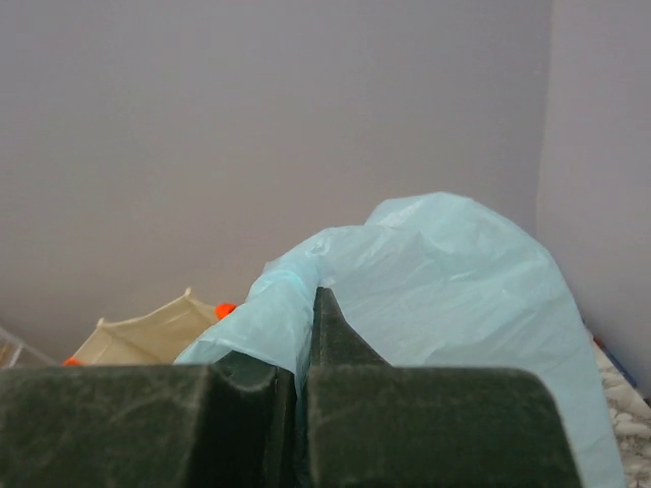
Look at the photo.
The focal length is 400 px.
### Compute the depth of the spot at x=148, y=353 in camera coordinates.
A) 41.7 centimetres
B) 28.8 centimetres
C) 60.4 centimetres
C)

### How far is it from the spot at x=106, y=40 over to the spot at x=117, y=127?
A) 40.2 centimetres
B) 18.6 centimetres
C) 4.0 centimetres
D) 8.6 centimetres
D)

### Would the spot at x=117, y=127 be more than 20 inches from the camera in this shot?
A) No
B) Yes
A)

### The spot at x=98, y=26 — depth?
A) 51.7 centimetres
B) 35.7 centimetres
B)

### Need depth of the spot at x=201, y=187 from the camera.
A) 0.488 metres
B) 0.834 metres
A)

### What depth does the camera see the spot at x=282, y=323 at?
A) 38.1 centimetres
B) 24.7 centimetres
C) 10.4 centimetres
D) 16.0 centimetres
C)

